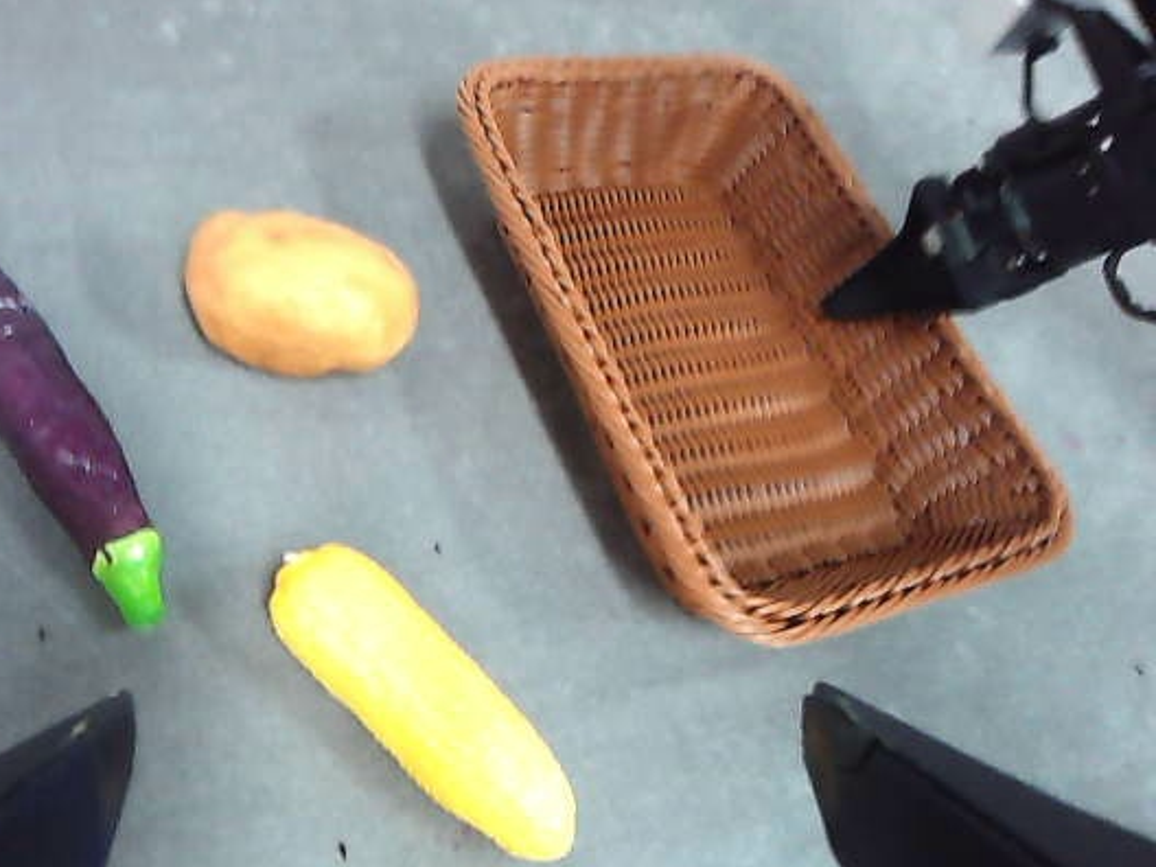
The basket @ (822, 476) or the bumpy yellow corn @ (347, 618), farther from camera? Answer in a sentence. Of the basket @ (822, 476) and the bumpy yellow corn @ (347, 618), the one farther from the camera is the basket.
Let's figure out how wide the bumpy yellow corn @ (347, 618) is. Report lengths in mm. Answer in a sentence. To fit around the bumpy yellow corn @ (347, 618), the fingers should spread 40 mm.
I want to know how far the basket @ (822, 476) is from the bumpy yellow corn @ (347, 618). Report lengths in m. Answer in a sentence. Between the basket @ (822, 476) and the bumpy yellow corn @ (347, 618), the distance is 0.252 m.
